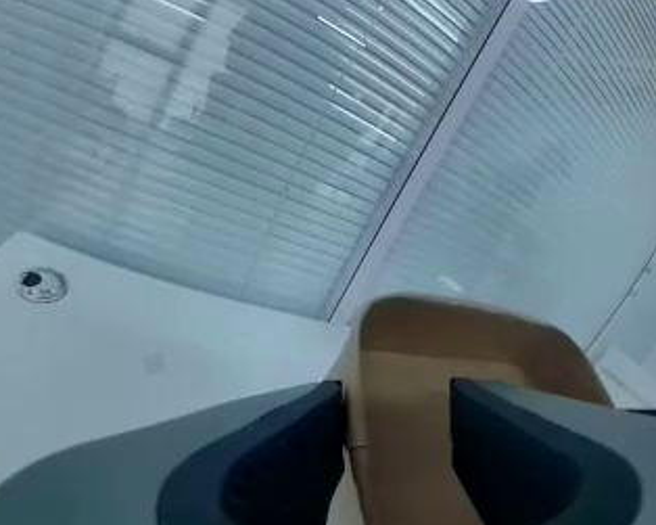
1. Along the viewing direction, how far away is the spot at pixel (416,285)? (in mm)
Looks like 612 millimeters.
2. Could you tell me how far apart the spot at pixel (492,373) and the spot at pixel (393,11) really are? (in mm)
My estimate is 460 millimeters.
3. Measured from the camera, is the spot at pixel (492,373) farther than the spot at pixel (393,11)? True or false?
false
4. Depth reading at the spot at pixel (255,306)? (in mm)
Roughly 512 millimeters from the viewpoint.
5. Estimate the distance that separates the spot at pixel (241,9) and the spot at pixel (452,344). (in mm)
It's about 434 millimeters.
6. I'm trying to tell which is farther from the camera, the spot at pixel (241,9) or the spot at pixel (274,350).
It's the spot at pixel (274,350).
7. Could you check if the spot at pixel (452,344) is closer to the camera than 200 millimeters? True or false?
true
